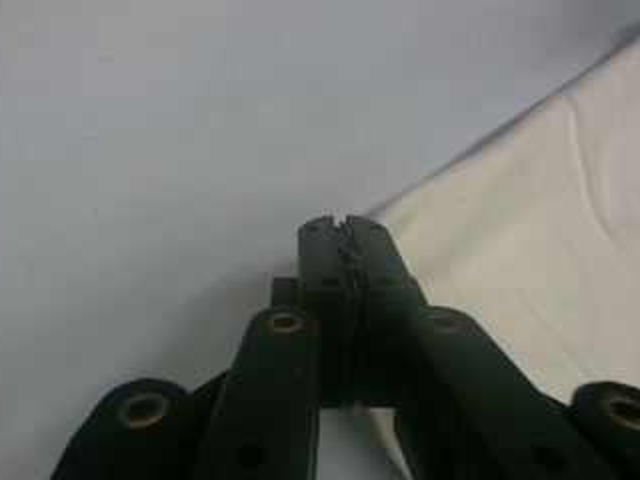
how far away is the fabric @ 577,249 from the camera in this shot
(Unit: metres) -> It's about 0.160 metres away.
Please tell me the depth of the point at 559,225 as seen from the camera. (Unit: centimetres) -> It's 16.5 centimetres away.
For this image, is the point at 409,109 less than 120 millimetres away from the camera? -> Nope.
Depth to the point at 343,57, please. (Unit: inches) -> 7.8 inches or so.
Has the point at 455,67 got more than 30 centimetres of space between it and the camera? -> Nope.
